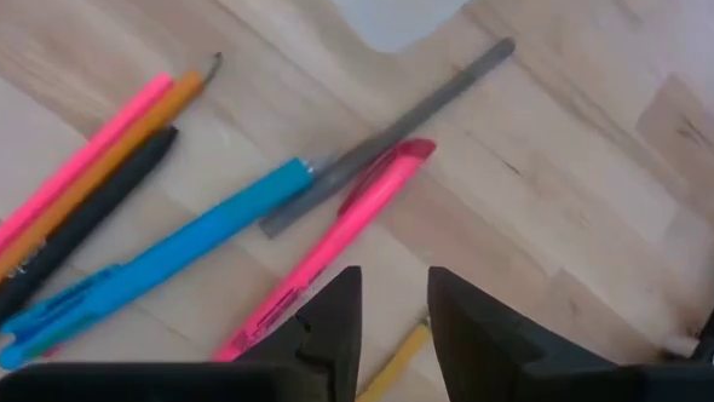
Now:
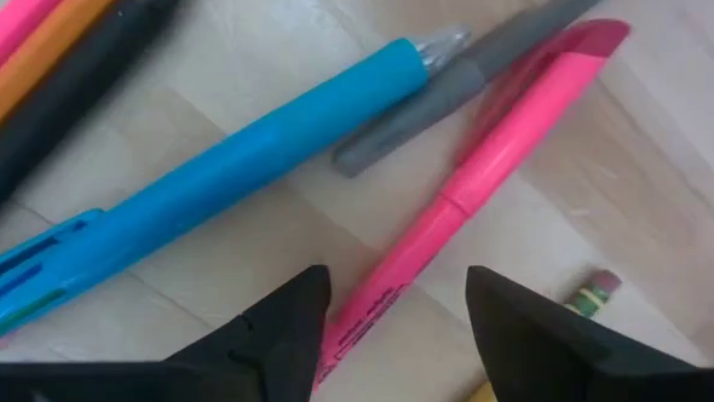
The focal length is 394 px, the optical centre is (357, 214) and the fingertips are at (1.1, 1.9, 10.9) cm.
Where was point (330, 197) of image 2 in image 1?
[258, 250]
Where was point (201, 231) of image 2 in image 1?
[179, 274]
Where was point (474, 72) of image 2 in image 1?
[342, 170]
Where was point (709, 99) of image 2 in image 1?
[495, 177]
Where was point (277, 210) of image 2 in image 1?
[227, 259]
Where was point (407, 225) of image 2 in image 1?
[302, 259]
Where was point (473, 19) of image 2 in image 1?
[340, 143]
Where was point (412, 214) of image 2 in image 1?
[305, 253]
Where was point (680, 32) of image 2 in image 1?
[469, 142]
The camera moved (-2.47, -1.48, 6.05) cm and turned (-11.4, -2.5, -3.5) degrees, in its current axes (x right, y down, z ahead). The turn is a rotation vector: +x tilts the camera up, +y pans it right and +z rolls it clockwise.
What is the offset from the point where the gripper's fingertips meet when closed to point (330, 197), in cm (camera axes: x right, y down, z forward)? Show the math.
Match in image 1: (258, 250)
Lens distortion: small
Without the rotation = (258, 250) rotated by (11.4, 2.5, 3.5) degrees = (276, 166)
Shift in x = 276 - 330 = -54 px
Pixels from centre = 276 - 357 = -81 px
Depth = (focal length * move right - pixels from centre * move ahead) / shift = (394 * (-2.47) - (-81) * 6.05) / (-54) = (-973.18 - (-490.05)) / (-54) = -483.13 / (-54) = 8.9 cm
Right of the camera = (x - centre x) * depth / focal length = (330 - 357) * 8.9 / 394 = -0.6 cm
Down from the camera = (y - centre y) * depth / focal length = (197 - 214) * 8.9 / 394 = -0.4 cm
From the fingertips = (right, down, depth) - fingertips = (-0.6, -0.4, 8.9) - (1.1, 1.9, 10.9) = (-1.7, -2.3, -2.0) cm
Would closing now pinch that exact spot? no
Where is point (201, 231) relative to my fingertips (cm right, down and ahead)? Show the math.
Match in image 1: (179, 274)
Lens distortion: small
Without the rotation = (179, 274) rotated by (11.4, 2.5, 3.5) degrees = (200, 185)
Shift in y = 185 - 231 = -46 px
Pixels from centre = 185 - 214 = -29 px
Depth = (focal length * move down - pixels from centre * move ahead) / shift = (394 * (-1.48) - (-29) * 6.05) / (-46) = (-583.12 - (-175.45)) / (-46) = -407.67 / (-46) = 8.9 cm
Right of the camera = (x - centre x) * depth / focal length = (201 - 357) * 8.9 / 394 = -3.5 cm
Down from the camera = (y - centre y) * depth / focal length = (231 - 214) * 8.9 / 394 = 0.4 cm
From the fingertips = (right, down, depth) - fingertips = (-3.5, 0.4, 8.9) - (1.1, 1.9, 10.9) = (-4.6, -1.5, -2.0) cm
Would closing now pinch that exact spot? no
